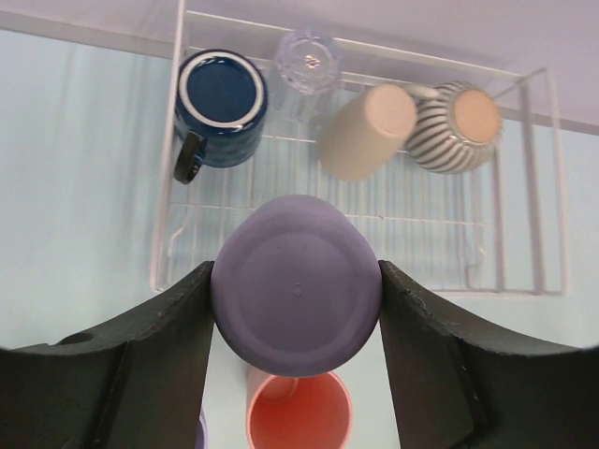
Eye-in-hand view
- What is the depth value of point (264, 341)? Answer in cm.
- Maybe 12.4 centimeters.
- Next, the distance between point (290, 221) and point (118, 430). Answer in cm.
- My estimate is 7.4 centimeters.
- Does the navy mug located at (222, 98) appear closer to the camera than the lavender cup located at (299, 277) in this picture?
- No.
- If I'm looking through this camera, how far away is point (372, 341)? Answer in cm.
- 44.6 centimeters or so.
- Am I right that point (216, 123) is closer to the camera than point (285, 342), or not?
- No.
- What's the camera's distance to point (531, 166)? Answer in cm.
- Roughly 42.2 centimeters from the viewpoint.
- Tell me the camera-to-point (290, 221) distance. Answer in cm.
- 12.3 centimeters or so.
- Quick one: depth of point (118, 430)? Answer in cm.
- Its depth is about 6.9 centimeters.
